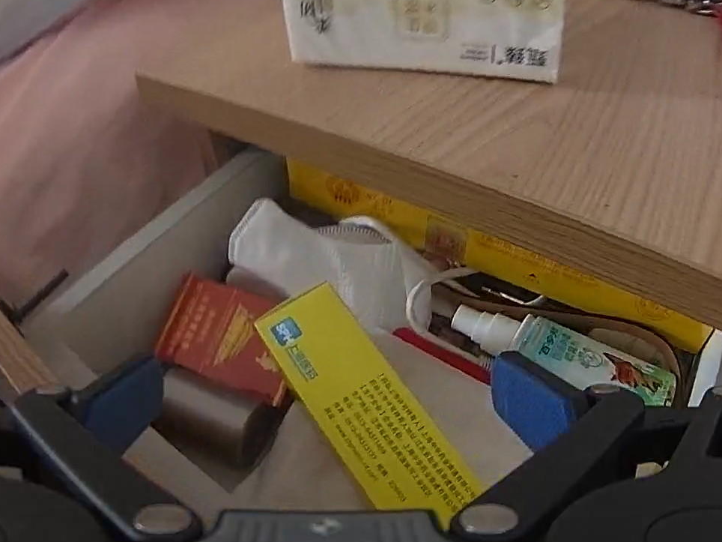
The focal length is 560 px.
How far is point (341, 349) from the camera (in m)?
0.240
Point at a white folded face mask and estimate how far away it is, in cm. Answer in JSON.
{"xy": [319, 257], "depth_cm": 31.2}
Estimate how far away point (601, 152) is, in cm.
21.2
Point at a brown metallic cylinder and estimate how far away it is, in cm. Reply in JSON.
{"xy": [210, 426], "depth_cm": 27.4}
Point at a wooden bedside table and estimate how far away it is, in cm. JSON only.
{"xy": [641, 152], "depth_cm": 21.0}
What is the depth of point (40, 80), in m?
0.384
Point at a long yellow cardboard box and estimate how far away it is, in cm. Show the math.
Location: (369, 399)
Edges: (328, 440), (404, 382)
Size in pixels = √((404 - 328)² + (440 - 382)²) = 96 px
Physical size ≈ 4.0 cm
Distance from the camera = focal length · physical size / size in pixels = 560 · 4.0 / 96 = 23.3 cm
